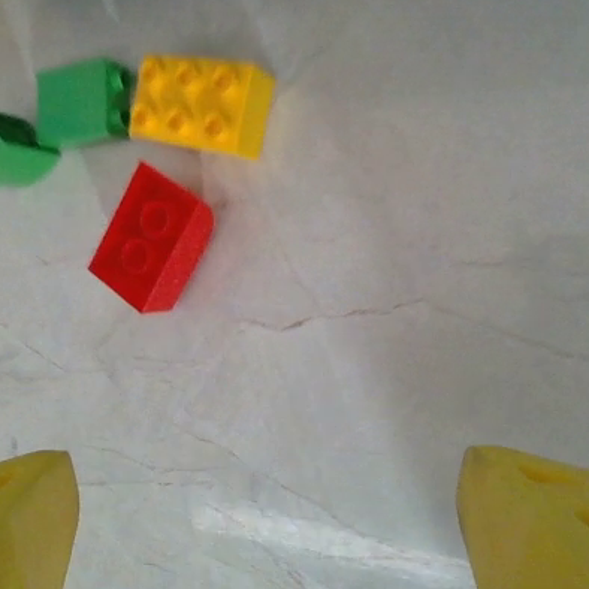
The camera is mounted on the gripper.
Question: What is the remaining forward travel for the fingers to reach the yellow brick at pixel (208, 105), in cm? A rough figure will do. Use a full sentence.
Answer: The approach depth from the fingertips to the yellow brick at pixel (208, 105) is about 14 centimeters.

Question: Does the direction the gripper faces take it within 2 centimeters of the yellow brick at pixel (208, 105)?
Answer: no

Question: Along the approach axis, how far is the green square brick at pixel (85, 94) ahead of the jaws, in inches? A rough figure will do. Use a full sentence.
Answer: Counting only the direction the gripper points, the green square brick at pixel (85, 94) is ahead of the jaw tips by 7 inches.

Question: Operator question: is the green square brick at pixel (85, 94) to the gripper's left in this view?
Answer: yes

